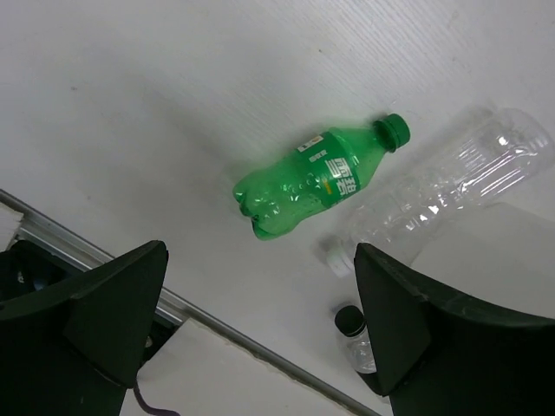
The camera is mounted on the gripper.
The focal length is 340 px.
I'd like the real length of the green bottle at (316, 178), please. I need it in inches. 6.3 inches.
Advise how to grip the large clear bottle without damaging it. Close the jaws gently around its middle, because the thin plastic could easily crumple.
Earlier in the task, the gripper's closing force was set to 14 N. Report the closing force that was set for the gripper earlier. The gripper's closing force was set to 14 N.
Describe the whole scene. A green plastic bottle with a label lies on a pale surface, near a larger clear bottle with a white cap. Part of another clear bottle with a black cap shows near the bottom, partly hidden by a dark gripper finger. A metal rail runs diagonally along the lower left.
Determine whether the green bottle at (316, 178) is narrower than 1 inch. No.
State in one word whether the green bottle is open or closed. Closed
